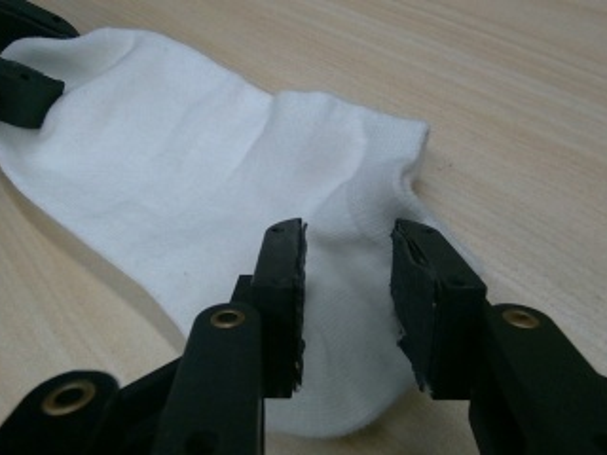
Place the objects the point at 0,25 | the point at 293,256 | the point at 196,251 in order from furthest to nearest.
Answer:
the point at 0,25
the point at 196,251
the point at 293,256

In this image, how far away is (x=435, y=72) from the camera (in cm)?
15.0

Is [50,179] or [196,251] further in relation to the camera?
[50,179]

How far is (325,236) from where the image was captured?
10.3 centimetres

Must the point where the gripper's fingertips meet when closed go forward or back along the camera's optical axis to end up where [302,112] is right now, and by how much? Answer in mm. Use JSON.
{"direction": "forward", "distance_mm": 19}

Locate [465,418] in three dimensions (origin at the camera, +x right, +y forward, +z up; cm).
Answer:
(3.9, 9.8, -4.6)

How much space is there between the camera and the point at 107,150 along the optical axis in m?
0.147

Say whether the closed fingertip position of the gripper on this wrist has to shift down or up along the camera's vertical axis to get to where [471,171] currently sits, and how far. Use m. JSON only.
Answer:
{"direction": "up", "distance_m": 0.024}

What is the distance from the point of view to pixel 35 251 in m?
0.144

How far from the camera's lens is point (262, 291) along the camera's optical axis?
71 millimetres

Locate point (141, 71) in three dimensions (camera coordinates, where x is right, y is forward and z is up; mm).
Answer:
(-62, 159, 60)

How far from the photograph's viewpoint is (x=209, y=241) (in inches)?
4.59

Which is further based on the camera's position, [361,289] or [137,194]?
[137,194]

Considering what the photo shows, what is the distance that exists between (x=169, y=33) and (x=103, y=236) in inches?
4.33

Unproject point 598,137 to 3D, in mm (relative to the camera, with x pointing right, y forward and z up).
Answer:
(93, 127, 28)

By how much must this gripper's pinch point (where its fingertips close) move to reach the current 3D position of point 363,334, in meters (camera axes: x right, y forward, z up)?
(0.002, -0.020, -0.018)

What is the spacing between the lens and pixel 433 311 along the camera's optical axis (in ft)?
0.232

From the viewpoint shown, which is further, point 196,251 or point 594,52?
point 594,52

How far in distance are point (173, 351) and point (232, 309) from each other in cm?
5.0

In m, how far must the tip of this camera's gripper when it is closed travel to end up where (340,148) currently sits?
0.030

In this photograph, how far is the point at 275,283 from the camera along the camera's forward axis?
2.81 inches

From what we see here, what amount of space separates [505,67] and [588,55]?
0.093ft

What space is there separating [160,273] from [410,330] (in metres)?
0.067

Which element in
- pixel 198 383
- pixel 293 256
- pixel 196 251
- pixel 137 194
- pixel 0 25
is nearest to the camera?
pixel 198 383

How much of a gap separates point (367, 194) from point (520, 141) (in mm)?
63

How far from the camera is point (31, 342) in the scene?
5.03 inches

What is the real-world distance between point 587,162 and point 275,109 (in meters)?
0.100
